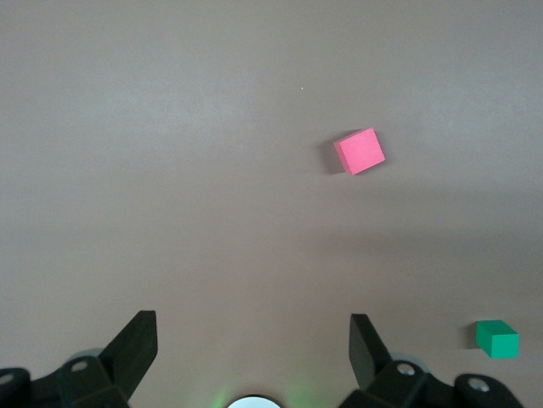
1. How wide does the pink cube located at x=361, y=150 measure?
Around 65 millimeters.
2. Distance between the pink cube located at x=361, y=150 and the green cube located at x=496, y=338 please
Around 443 millimeters.
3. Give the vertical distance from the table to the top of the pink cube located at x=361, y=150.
Around 57 millimeters.
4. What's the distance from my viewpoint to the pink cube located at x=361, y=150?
Around 543 millimeters.
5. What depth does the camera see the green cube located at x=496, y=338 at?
Around 613 millimeters.
